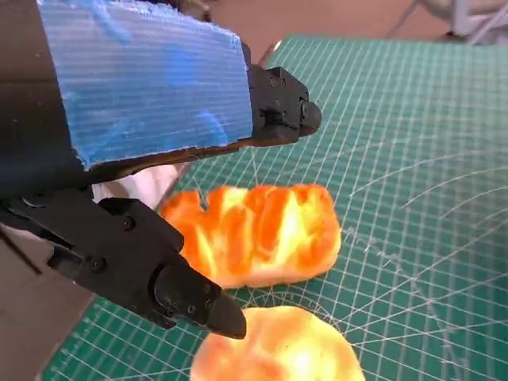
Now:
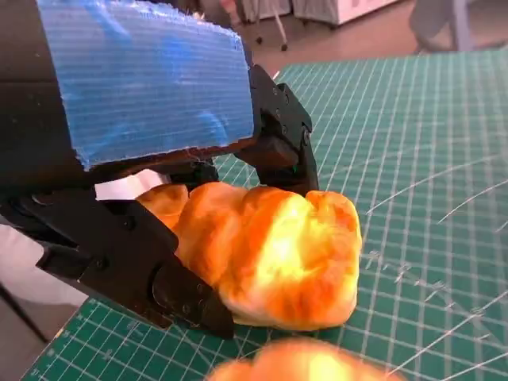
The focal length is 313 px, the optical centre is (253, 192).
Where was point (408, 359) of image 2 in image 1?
[366, 304]
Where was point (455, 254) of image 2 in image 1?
[408, 233]
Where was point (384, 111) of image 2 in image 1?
[372, 101]
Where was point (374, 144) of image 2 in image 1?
[360, 134]
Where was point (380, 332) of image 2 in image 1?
[349, 286]
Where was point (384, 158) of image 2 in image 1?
[367, 148]
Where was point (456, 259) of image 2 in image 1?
[409, 238]
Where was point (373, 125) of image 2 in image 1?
[362, 114]
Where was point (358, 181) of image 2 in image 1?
[344, 167]
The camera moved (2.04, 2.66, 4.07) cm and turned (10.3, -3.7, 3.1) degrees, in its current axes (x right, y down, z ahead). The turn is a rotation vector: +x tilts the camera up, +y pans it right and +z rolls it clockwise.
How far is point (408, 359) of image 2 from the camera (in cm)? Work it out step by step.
Same point in image 1: (366, 304)
Lens distortion: small
With the camera's turn undone = (366, 304) rotated by (-10.3, 3.7, -3.1) degrees = (409, 369)
Disparity in y = 369 − 359 = 10 px
Pixels from centre = 369 − 192 = 177 px
Depth = (focal length × move down − pixels from centre × move ahead) ÷ disparity = (313 × 2.66 − 177 × 4.07) ÷ 10 = (832.58 − 720.39) ÷ 10 = 112.19 ÷ 10 = 11.2 cm
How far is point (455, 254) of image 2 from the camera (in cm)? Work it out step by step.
Same point in image 1: (408, 233)
Lens distortion: small
With the camera's turn undone = (408, 233) rotated by (-10.3, 3.7, -3.1) degrees = (445, 285)
Disparity in y = 285 − 254 = 31 px
Pixels from centre = 285 − 192 = 93 px
Depth = (focal length × move down − pixels from centre × move ahead) ÷ disparity = (313 × 2.66 − 93 × 4.07) ÷ 31 = (832.58 − 378.51) ÷ 31 = 454.07 ÷ 31 = 14.6 cm
